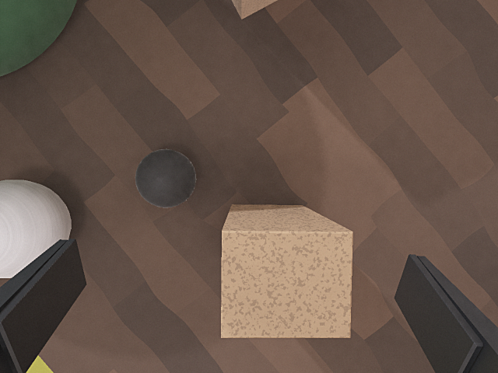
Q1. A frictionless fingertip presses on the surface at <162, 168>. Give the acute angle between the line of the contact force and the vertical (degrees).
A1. 21

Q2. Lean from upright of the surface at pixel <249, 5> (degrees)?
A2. 0

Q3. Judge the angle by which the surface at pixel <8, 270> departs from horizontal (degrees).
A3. 51

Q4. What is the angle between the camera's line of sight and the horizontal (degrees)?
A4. 87

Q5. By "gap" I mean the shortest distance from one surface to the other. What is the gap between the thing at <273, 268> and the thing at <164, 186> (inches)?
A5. 1.2

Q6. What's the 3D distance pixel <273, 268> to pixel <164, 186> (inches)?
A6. 4.1

